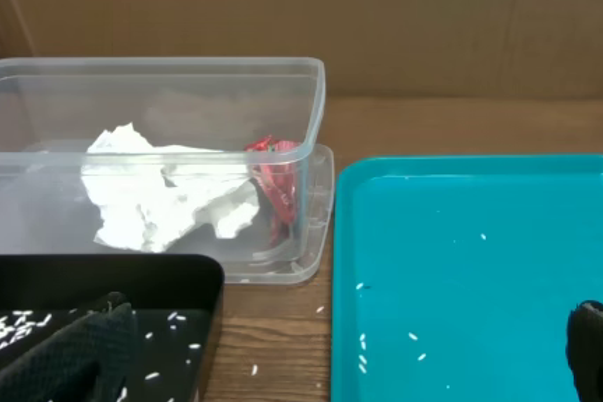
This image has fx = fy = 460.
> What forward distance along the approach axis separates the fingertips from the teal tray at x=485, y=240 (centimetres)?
22.4 centimetres.
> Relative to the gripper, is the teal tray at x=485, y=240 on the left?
No.
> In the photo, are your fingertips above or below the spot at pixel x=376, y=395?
Above.
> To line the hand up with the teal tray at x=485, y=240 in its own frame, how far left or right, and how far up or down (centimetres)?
Right: 10.4 centimetres and down: 14.4 centimetres.
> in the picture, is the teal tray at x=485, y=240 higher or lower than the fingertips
Higher.
